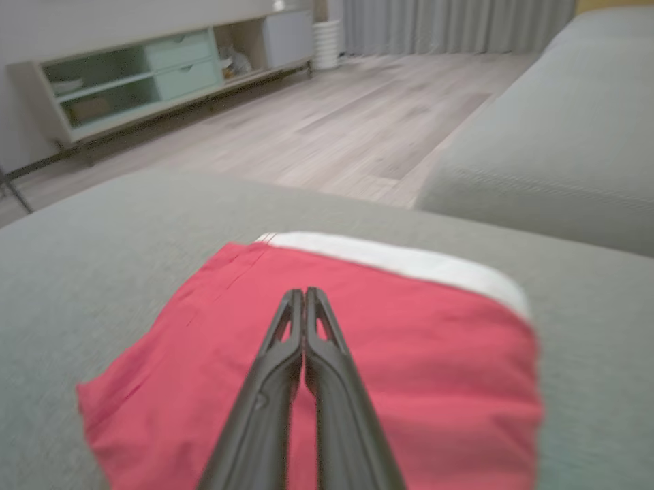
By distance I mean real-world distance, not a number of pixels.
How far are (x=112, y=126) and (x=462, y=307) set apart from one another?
79.91 inches

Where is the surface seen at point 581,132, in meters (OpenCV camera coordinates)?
(0.324, -0.143, 0.456)

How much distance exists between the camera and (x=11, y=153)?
1.606 m

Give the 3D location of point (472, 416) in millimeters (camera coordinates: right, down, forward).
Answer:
(46, 55, 106)

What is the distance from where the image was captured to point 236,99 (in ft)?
8.333

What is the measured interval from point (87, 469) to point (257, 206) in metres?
0.252

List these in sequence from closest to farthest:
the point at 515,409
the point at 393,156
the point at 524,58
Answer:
the point at 515,409 < the point at 393,156 < the point at 524,58

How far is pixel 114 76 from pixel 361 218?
2.187m

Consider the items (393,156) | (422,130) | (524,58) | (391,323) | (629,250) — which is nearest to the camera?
(391,323)

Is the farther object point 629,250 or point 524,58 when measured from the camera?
point 524,58

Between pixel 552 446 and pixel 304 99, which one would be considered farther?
pixel 304 99

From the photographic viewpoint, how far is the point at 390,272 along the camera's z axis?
0.543 ft

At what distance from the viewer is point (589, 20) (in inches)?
61.12

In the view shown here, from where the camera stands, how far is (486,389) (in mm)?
116

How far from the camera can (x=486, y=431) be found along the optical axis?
0.102 m

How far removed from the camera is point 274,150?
157.0 centimetres

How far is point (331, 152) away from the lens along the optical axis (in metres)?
1.467

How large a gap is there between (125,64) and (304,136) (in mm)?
1136

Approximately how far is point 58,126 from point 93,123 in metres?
0.180

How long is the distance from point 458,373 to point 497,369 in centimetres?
1.4

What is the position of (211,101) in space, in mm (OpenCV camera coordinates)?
(-819, -1014, 2401)

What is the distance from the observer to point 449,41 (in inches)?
123.03

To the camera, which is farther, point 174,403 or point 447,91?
point 447,91
